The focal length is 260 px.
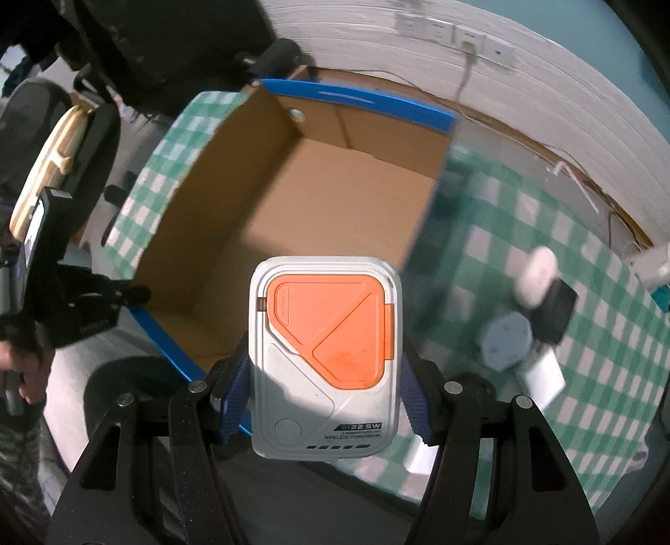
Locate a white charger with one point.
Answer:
(542, 377)

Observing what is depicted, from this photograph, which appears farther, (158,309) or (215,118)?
(215,118)

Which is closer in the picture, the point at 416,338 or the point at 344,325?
the point at 344,325

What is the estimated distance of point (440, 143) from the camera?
213mm

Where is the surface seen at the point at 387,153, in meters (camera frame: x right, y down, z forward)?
(0.076, -0.143, 0.284)

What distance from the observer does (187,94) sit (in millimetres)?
617

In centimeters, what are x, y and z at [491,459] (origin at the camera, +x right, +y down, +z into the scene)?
(20.2, 22.8, 20.0)

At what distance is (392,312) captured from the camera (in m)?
0.100

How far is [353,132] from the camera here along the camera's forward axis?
0.274 meters

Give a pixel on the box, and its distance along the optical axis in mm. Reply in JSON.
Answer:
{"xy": [201, 201], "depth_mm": 273}

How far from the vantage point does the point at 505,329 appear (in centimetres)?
21.5

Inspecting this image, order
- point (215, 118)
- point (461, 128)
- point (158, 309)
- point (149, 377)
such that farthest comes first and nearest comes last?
1. point (461, 128)
2. point (215, 118)
3. point (158, 309)
4. point (149, 377)

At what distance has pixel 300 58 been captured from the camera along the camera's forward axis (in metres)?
0.739

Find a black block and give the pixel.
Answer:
[555,310]

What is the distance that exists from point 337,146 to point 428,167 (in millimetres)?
130

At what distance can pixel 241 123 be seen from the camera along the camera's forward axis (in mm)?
265

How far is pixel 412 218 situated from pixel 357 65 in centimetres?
84.4

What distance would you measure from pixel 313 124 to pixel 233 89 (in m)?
0.765

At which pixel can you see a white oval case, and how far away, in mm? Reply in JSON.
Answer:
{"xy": [537, 276], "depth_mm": 211}

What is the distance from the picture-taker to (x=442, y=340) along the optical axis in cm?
23.9

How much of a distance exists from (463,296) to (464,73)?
0.754m
